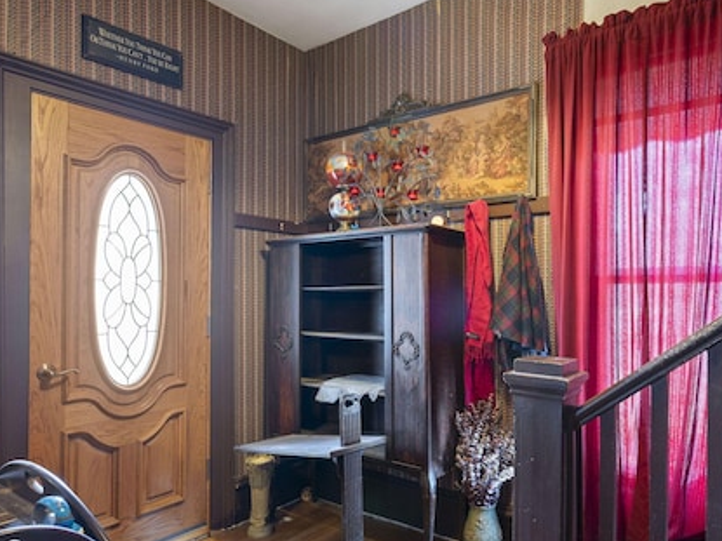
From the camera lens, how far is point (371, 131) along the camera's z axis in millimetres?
3352

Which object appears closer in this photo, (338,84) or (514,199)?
(514,199)

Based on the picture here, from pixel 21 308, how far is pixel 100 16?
4.77 feet

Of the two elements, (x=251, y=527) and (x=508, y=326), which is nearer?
(x=508, y=326)

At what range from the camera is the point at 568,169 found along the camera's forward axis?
2.39 metres

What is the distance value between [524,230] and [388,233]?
68 centimetres

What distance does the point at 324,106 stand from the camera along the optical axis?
3.64 metres

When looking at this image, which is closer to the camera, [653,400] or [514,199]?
[653,400]

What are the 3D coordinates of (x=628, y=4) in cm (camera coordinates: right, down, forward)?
(124, -122, 240)

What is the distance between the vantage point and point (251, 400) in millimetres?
3248

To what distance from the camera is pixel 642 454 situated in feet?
7.04

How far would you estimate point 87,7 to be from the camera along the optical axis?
264 cm

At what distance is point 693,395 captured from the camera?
6.65 ft

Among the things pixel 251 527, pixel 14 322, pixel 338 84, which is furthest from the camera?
pixel 338 84

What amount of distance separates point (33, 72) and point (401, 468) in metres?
2.50

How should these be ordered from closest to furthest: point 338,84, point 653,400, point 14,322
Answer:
point 653,400 < point 14,322 < point 338,84

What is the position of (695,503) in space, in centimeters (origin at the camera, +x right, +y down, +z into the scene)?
(138, 96, 200)

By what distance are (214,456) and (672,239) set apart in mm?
2631

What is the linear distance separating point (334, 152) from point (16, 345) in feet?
6.93

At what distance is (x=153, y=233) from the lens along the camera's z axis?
2835mm

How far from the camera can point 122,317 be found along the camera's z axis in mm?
2705

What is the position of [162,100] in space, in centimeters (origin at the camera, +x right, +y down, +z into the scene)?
(-105, -90, 290)

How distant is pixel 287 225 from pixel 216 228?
0.57 meters
